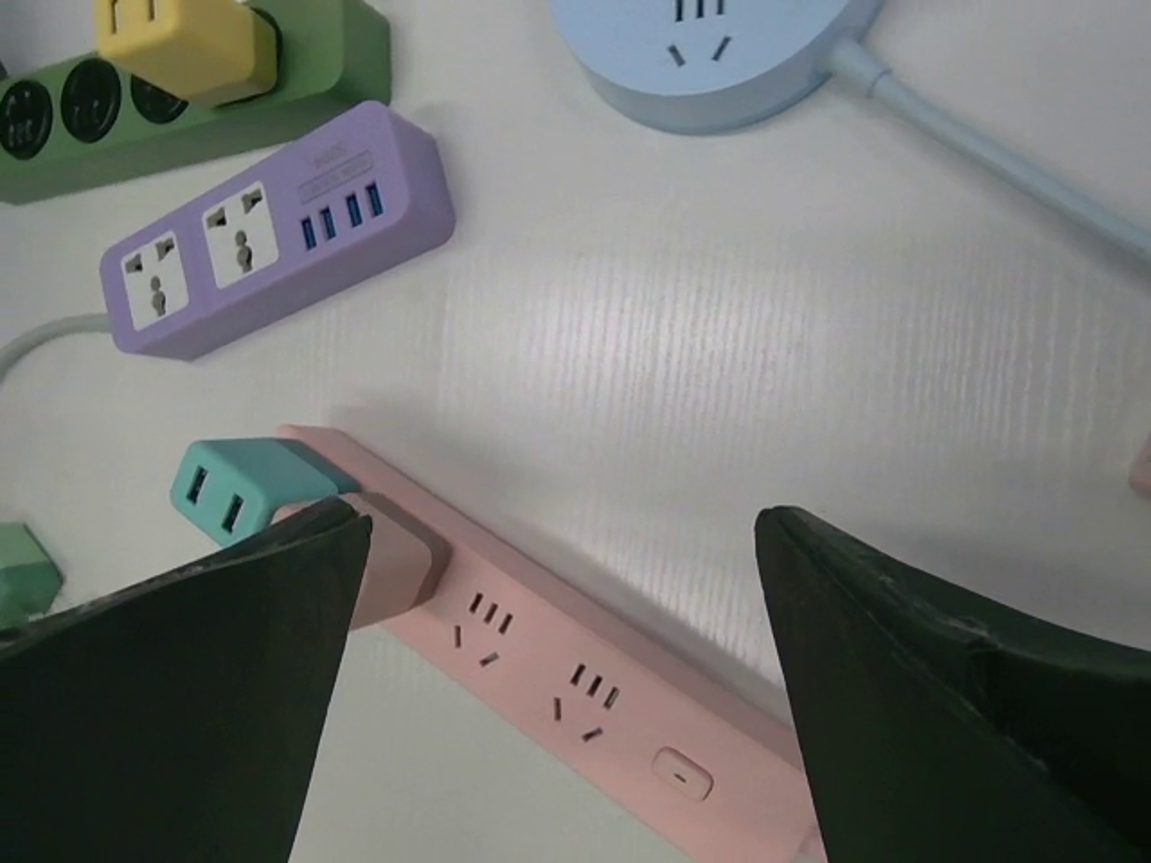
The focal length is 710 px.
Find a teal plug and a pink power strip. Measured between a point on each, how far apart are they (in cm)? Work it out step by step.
Teal plug: at (229, 489), depth ≈ 21.9 cm
Pink power strip: at (702, 765), depth ≈ 21.0 cm
Difference across the image ≈ 16.7 cm
Depth difference = 21.9 - 21.0 = 0.9 cm
Straight-line distance = √(difference across the image² + depth difference²) = √(16.7² + 0.9²) = 16.7 cm
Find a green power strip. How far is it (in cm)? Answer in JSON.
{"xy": [85, 124], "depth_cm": 30.9}
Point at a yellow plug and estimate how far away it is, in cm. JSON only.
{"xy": [205, 53], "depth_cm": 24.0}
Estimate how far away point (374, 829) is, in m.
0.28
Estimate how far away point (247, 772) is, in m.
0.10
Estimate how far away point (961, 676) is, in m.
0.07
